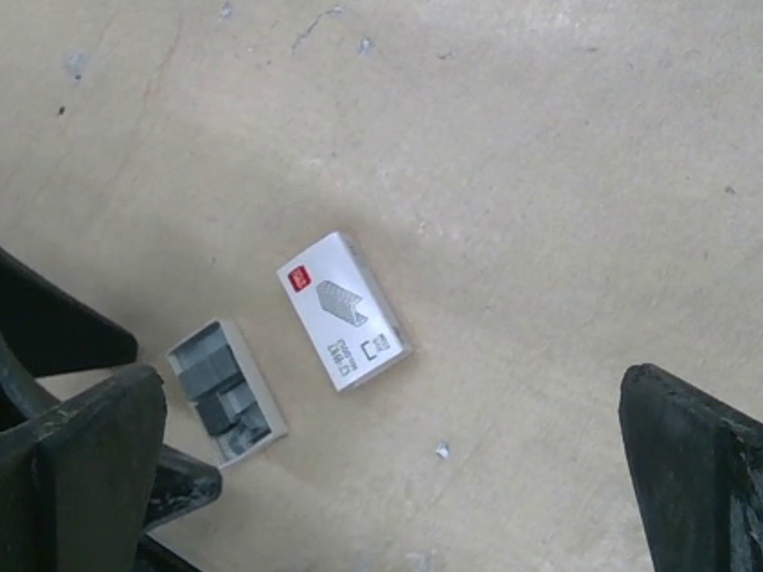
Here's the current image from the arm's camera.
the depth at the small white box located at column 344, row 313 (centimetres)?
29.8 centimetres.
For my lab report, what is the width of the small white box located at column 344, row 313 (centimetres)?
3.2 centimetres.
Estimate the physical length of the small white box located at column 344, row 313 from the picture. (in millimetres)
55 millimetres.
